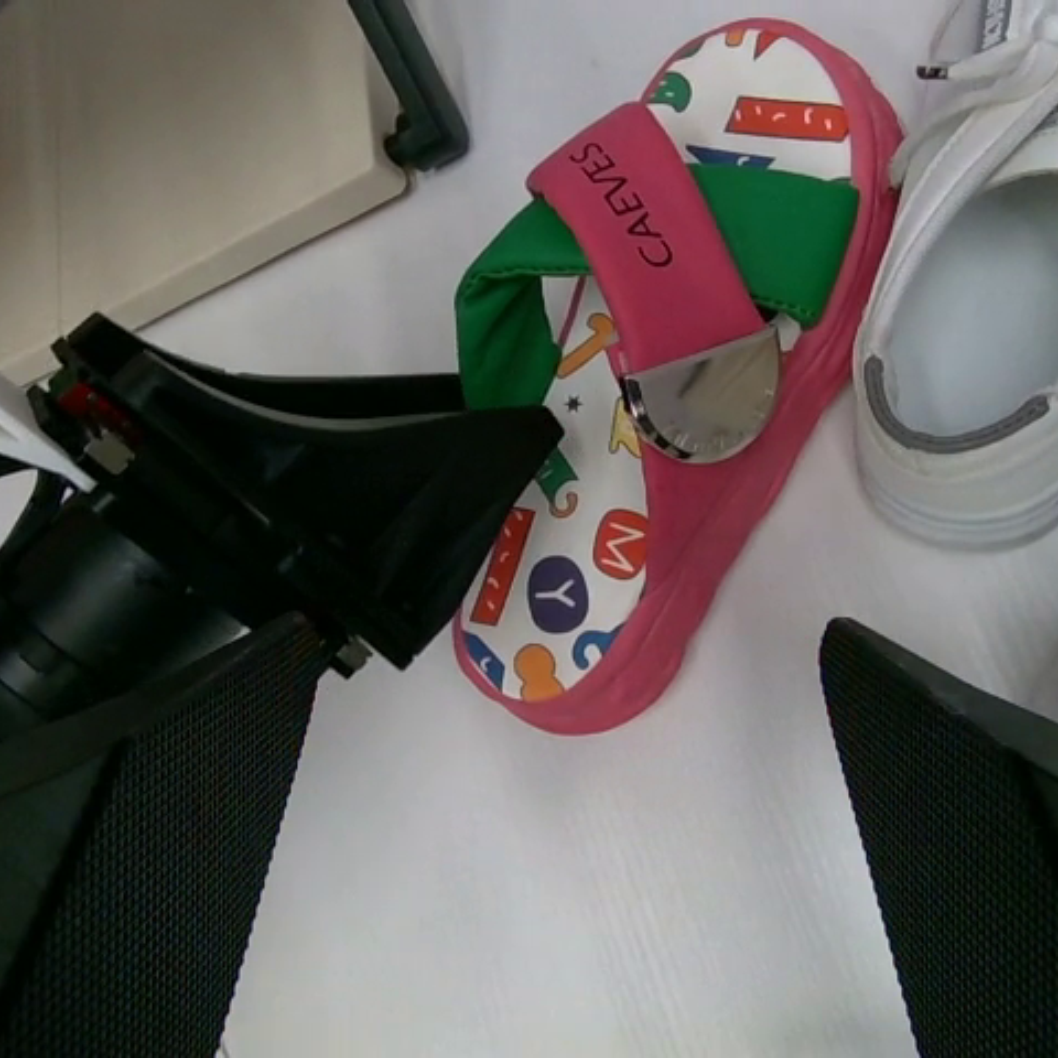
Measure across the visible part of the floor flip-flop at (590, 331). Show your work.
Physical size: about 12.0 cm
Endpoints: (473, 263), (797, 452)
Size in pixels = sqrt((797 - 473)^2 + (452 - 263)^2) = 375 px
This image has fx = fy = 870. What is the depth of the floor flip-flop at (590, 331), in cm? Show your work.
Depth = focal length * physical size / size in pixels = 870 * 12.0 / 375 = 27.8 cm
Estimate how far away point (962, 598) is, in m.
0.27
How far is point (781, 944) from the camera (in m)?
0.28
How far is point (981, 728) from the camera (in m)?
0.09
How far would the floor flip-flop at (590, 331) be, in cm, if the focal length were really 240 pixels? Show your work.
Depth = focal length * physical size / size in pixels = 240 * 12.0 / 375 = 7.7 cm
